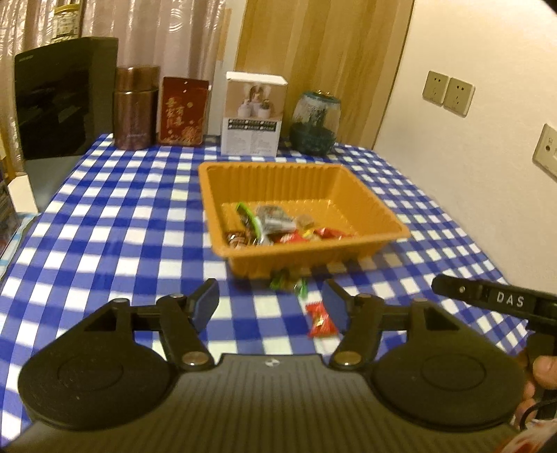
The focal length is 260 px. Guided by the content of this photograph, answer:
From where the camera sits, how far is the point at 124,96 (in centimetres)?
45.3

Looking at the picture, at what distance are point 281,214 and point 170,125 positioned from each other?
0.37 meters

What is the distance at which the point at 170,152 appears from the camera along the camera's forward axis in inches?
21.65

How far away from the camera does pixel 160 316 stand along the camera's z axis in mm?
83

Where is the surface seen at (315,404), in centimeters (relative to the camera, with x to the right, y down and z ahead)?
(0.9, 3.9, 4.5)

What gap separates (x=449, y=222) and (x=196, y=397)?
2.165 feet

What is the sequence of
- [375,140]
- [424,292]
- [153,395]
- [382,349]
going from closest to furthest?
[153,395]
[382,349]
[424,292]
[375,140]

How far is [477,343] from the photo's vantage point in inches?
2.06

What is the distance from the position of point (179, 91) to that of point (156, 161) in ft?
0.54

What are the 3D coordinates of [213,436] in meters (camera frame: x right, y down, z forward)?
(-0.011, 0.041, 0.036)

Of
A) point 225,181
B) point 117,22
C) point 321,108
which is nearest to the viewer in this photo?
point 225,181

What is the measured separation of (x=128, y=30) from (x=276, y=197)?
1.36 m

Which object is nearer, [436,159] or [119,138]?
[119,138]

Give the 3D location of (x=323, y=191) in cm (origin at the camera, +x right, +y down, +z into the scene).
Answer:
(9.9, -5.4, 48.7)

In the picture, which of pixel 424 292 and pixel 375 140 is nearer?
pixel 424 292

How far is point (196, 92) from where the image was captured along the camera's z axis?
1.675 feet

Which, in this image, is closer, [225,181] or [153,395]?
[153,395]

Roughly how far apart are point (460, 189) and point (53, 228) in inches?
32.97

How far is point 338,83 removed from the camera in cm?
67.7

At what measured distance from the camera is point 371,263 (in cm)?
37.1

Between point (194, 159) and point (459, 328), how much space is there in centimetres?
56.0

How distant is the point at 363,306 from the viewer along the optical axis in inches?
3.55

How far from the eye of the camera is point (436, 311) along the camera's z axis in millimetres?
78
